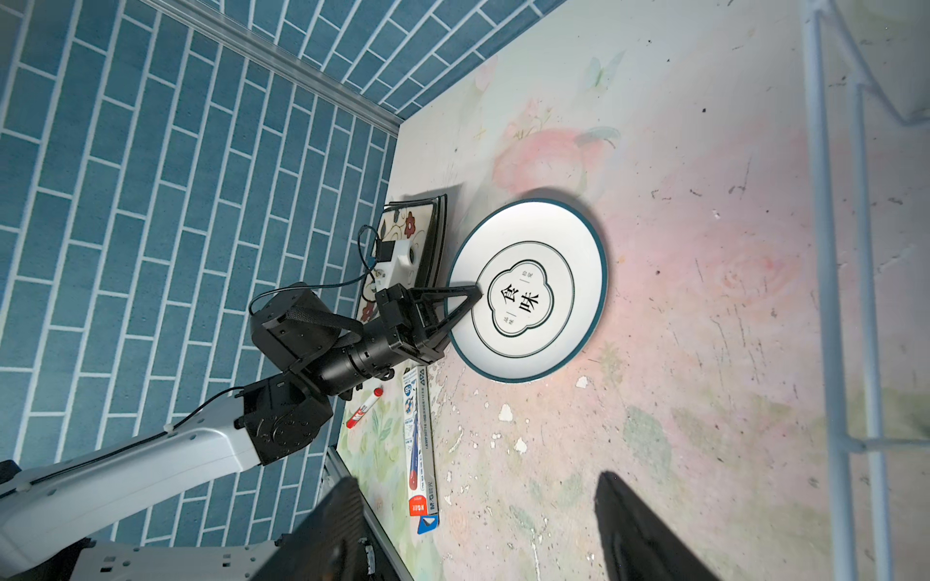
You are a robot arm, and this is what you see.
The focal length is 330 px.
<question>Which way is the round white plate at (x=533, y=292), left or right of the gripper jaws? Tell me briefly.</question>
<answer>I'm going with right.</answer>
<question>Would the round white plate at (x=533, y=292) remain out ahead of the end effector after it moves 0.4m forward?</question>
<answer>No</answer>
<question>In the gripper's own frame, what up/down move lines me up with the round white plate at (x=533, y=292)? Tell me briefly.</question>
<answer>Go 0.055m down.</answer>
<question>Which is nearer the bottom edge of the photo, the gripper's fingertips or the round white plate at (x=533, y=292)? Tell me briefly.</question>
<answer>The gripper's fingertips are closer to the bottom edge than the round white plate at (x=533, y=292).</answer>
